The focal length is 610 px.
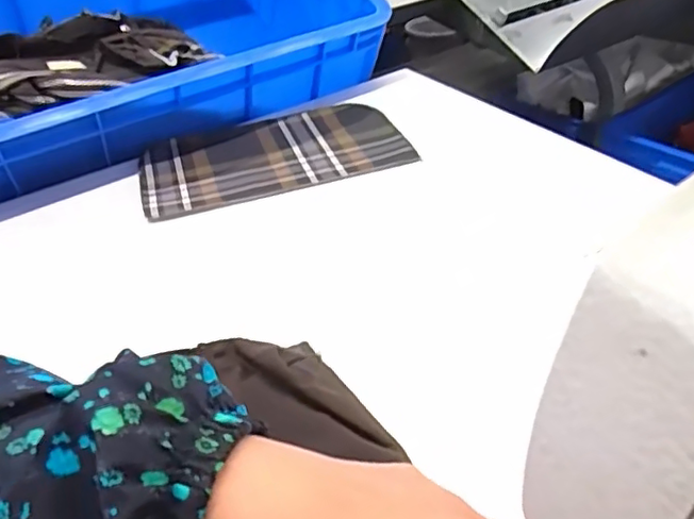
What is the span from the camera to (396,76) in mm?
733

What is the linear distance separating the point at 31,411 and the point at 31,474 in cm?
5.1

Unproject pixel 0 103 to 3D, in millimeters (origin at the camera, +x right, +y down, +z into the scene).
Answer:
(-299, -135, 523)

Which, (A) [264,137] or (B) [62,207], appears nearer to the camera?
(B) [62,207]

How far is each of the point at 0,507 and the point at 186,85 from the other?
458mm

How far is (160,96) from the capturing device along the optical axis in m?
0.580

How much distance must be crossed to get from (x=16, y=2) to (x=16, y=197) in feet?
1.227

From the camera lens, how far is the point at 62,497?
207 mm

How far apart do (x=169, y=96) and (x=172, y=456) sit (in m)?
0.454

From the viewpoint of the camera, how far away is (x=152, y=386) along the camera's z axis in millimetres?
229

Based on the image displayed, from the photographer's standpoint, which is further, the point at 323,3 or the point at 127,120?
the point at 323,3

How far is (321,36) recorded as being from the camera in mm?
636

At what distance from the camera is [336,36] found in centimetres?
64.7

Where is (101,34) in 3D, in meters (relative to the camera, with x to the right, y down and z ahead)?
(-0.275, -0.252, 0.679)

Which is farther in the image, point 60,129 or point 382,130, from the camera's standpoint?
point 382,130

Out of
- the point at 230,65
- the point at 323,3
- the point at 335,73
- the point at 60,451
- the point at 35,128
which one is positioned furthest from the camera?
the point at 323,3

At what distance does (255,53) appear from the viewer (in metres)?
0.608

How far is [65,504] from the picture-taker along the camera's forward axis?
0.680ft

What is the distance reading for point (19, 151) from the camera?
0.537m

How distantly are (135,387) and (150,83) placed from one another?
41.4 centimetres

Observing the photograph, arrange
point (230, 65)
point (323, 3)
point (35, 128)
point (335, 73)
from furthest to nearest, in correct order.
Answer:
point (323, 3)
point (335, 73)
point (230, 65)
point (35, 128)

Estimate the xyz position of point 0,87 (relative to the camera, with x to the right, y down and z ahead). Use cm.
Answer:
(-29.8, -14.8, 52.1)

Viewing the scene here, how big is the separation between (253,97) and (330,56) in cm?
9.8
